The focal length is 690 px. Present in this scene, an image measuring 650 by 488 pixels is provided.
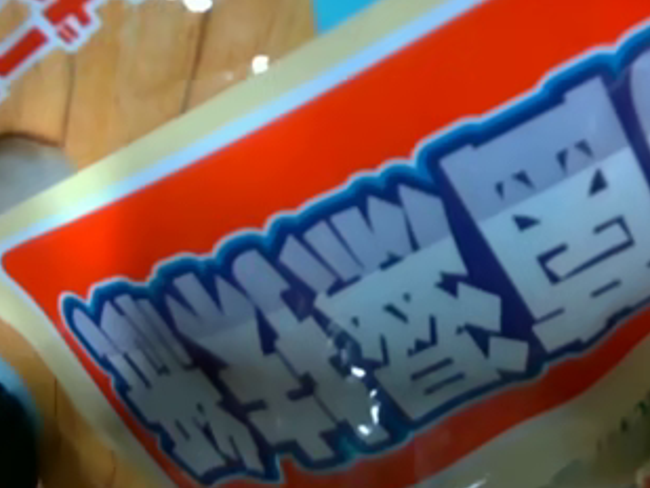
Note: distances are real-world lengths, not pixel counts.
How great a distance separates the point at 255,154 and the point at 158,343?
0.024 m

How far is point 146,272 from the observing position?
69 millimetres

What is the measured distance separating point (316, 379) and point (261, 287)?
0.013 metres

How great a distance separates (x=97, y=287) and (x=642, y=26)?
0.058 m

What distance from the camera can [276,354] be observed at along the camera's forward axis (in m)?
0.072

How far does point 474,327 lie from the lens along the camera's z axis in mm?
71

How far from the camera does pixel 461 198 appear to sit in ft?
0.210

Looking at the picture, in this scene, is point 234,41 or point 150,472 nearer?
point 234,41

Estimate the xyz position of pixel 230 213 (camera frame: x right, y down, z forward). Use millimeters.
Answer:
(-9, -3, 65)

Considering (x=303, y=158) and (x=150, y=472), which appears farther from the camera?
(x=150, y=472)

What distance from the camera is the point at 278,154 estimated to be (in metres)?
0.062

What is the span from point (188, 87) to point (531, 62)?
0.031 m

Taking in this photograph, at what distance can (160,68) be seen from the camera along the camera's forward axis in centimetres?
6.1

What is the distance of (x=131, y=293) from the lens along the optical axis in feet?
0.230

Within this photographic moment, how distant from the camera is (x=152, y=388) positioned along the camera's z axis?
7.7cm

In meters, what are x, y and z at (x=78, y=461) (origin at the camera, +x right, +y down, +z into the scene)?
(-0.031, 0.027, 0.089)

